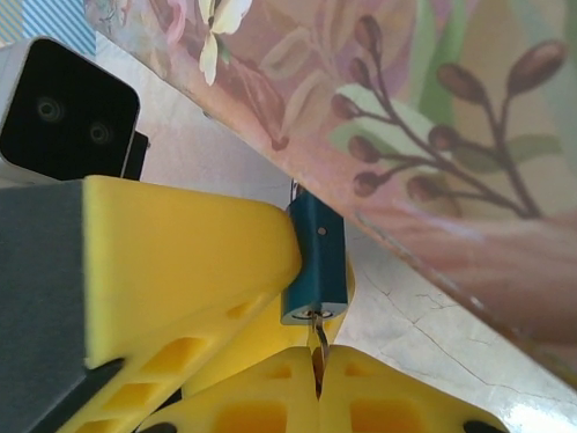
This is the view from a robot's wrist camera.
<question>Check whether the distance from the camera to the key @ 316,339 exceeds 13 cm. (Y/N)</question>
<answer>N.</answer>
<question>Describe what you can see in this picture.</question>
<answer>Yellow gripper fingers are at a key in the bottom of a teal padlock. The padlock is beside a pinkish object painted with flowers, leaves and buds, above a pale surface with thin veins or cracks. A device with a glossy black face is at the upper left.</answer>
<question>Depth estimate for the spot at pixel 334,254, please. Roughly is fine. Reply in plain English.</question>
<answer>Somewhere near 9 cm.</answer>
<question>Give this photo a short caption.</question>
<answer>Yellow gripper with a key in a padlock</answer>
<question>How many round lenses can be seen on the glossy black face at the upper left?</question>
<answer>There are two round lenses.</answer>
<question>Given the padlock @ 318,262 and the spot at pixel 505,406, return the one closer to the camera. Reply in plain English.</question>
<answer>The padlock @ 318,262 sits closer.</answer>
